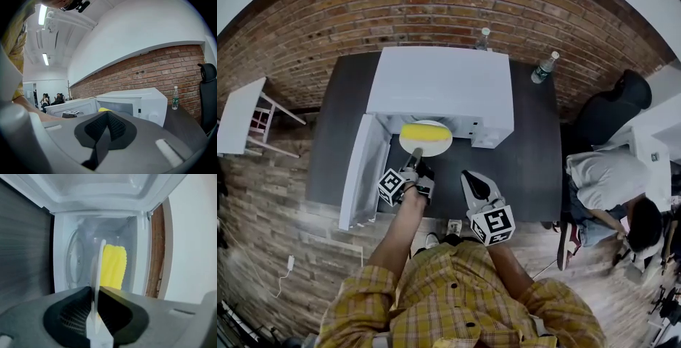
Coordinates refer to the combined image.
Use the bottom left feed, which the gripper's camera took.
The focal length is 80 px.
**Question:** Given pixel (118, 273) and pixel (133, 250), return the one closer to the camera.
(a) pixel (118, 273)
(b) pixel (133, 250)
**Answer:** a

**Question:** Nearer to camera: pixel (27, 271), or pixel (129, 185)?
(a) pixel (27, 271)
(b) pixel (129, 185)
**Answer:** b

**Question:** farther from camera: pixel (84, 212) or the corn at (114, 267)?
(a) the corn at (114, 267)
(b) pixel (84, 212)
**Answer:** b

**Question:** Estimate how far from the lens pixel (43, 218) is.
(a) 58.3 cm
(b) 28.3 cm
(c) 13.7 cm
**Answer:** c

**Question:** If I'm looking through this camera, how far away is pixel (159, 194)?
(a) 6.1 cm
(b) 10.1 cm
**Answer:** b

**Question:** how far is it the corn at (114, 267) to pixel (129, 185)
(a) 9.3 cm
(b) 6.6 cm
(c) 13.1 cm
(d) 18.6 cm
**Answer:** c

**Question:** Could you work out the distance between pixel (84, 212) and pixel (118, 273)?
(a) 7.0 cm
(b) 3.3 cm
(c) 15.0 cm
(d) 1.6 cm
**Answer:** c

